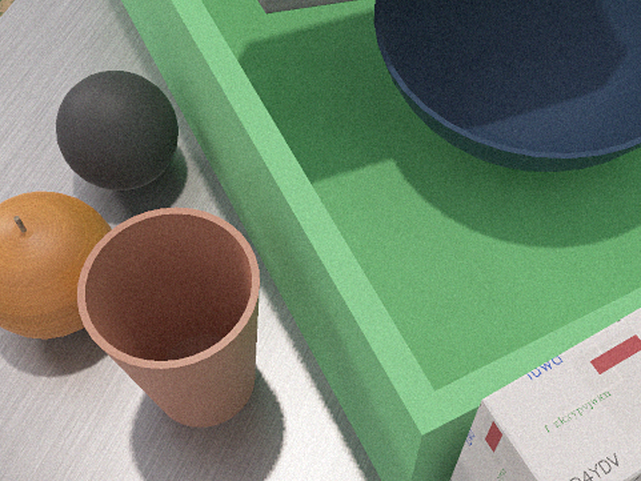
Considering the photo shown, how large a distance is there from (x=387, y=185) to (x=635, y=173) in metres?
0.14

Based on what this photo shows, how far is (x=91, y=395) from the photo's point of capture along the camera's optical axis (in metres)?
0.43

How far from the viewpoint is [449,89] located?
0.51 meters

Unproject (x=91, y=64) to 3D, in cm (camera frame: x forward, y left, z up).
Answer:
(53.7, 13.5, 10.3)

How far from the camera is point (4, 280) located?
400 millimetres

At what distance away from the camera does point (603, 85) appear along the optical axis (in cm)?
51.0

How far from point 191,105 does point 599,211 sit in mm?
223

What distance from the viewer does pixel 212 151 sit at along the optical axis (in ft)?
1.54

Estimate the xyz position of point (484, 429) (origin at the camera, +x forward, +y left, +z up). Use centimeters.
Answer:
(26.0, -4.8, -5.6)

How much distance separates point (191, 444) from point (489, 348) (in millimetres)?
151

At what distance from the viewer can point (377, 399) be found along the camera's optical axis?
0.34m

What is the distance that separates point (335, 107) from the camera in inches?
20.25

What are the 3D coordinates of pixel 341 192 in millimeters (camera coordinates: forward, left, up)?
(485, -12, 26)

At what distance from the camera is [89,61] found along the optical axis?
1.766ft

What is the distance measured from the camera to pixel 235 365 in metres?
0.36
